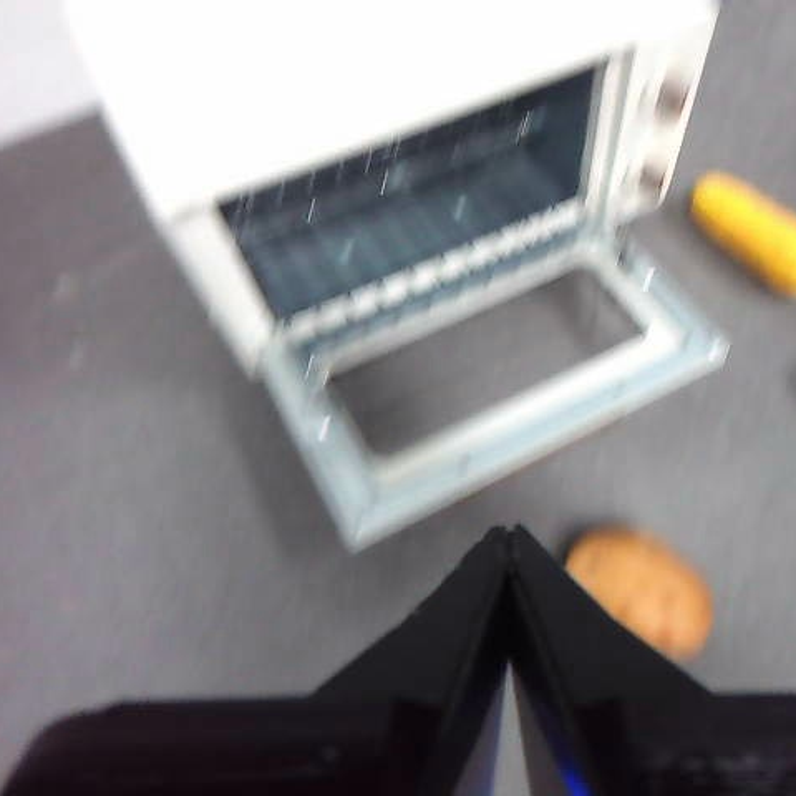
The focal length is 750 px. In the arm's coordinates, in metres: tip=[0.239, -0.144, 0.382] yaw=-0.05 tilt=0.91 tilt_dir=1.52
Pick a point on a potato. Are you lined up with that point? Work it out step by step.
Potato: pixel (642, 587)
Going straight down, the gripper lands at: (512, 786)
Gap right in the image ≈ 0.080 m
Gap up in the image ≈ 0.101 m
Image right, in the arm's axes = (cos(yaw), sin(yaw)) = (cos(-0.05), sin(-0.05)) = (0.999, -0.050)
Image up, in the arm's axes = (-sin(yaw), cos(yaw)) = (0.050, 0.999)
Move = gap right × image right + gap up × image up = 0.080 × (0.999, -0.050) + 0.101 × (0.050, 0.999) = (0.085, 0.097) m
New position = tip + move = (0.239, -0.144) + (0.085, 0.097) = (0.324, -0.047) m
Length of the move = √(0.085² + 0.097²) = 0.129 m
Lined up (within 0.02 m)? 0.129 ≥ 0.02, so no
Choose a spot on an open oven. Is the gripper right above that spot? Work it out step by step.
Open oven: pixel (380, 100)
Going straight down, the gripper lands at: (512, 786)
Gap right in the image ≈ -0.070 m
Gap up in the image ≈ 0.327 m
Image right, in the arm's axes = (cos(yaw), sin(yaw)) = (cos(-0.05), sin(-0.05)) = (0.999, -0.050)
Image up, in the arm's axes = (-sin(yaw), cos(yaw)) = (0.050, 0.999)
Move = gap right × image right + gap up × image up = -0.070 × (0.999, -0.050) + 0.327 × (0.050, 0.999) = (-0.054, 0.330) m
New position = tip + move = (0.239, -0.144) + (-0.054, 0.330) = (0.185, 0.186) m
Length of the move = √((-0.054)² + 0.330²) = 0.334 m
Lined up (within 0.02 m)? 0.334 ≥ 0.02, so no
